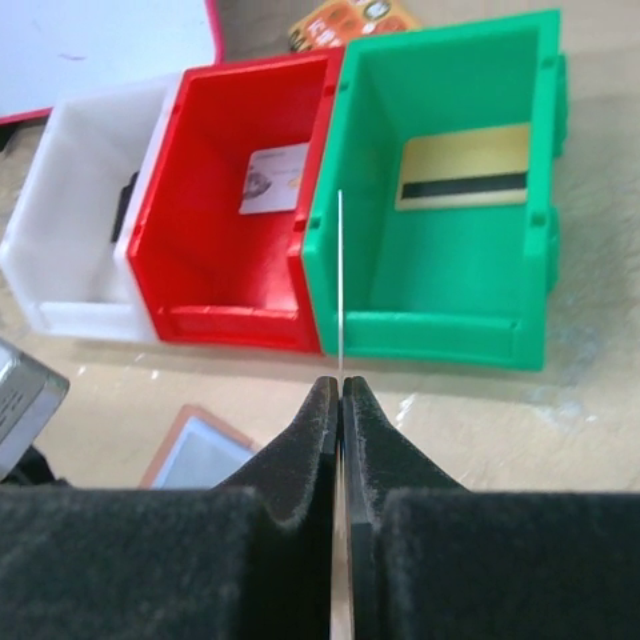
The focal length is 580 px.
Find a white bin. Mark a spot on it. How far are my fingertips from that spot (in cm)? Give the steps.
Where the fingertips would meet: pixel (340, 389), depth ≈ 15.0 cm
White bin: pixel (63, 263), depth ≈ 43.6 cm
Forward = object depth - fingertip depth = 43.6 - 15.0 = 28.6 cm
Right of the fingertips ≈ -21.3 cm
Down from the fingertips ≈ -6.5 cm
Distance = √(forward² + right² + down²) = √(28.6² + (-21.3)² + (-6.5)²) = 36.2 cm
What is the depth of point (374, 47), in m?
0.33
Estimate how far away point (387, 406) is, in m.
0.34
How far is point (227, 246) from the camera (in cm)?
42.0
